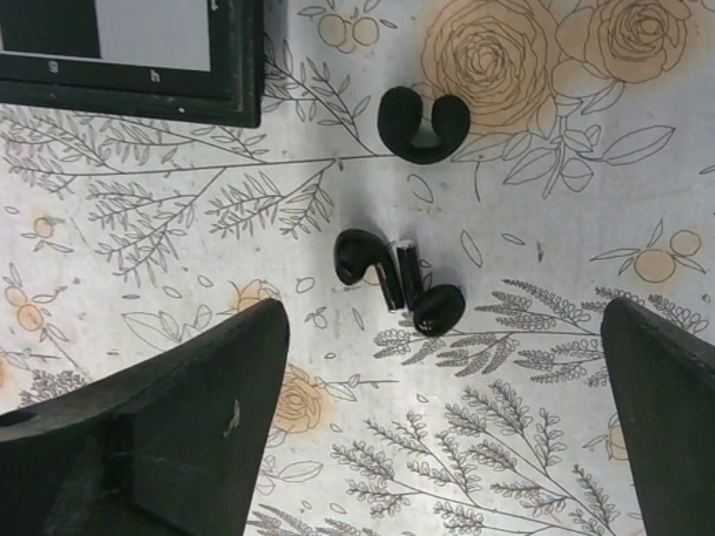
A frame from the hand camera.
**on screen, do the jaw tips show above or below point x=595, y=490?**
Above

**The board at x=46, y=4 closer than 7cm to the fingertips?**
No

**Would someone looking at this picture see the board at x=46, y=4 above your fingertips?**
Yes

